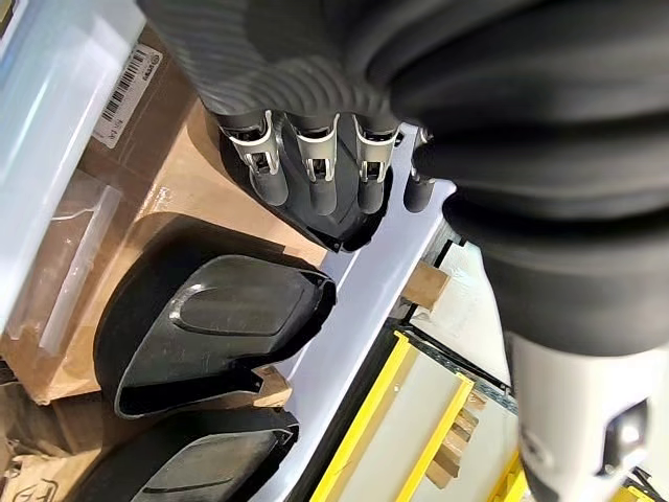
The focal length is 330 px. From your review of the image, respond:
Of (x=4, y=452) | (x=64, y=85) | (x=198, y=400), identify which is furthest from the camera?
(x=198, y=400)

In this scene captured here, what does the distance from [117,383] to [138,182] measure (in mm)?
154

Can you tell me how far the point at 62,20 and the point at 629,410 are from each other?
0.714ft

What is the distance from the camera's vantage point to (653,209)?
47 millimetres

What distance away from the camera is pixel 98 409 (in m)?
0.302

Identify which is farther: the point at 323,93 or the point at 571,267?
the point at 323,93

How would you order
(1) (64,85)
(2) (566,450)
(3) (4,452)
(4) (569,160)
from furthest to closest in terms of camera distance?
(3) (4,452)
(1) (64,85)
(2) (566,450)
(4) (569,160)

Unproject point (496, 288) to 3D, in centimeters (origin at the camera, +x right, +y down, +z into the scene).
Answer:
(3.1, 0.4, 6.7)

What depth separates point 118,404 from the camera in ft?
0.851

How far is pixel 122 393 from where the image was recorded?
283 mm

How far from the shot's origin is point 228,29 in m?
0.069

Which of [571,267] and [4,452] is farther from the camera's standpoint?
[4,452]

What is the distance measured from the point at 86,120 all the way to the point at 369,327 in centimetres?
42.0

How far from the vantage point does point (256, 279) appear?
35.3 centimetres

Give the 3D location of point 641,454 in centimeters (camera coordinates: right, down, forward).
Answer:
(6.0, 3.7, 6.5)

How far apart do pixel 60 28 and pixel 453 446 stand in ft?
4.593

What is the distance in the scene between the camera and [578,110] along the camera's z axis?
4.3 cm

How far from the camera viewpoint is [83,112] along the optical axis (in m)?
0.142

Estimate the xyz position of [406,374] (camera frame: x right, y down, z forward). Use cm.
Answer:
(27.2, 44.3, 138.3)

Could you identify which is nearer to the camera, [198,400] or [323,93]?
[323,93]

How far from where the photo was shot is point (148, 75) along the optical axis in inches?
9.94

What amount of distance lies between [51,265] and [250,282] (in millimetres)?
162

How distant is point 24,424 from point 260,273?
0.744 ft
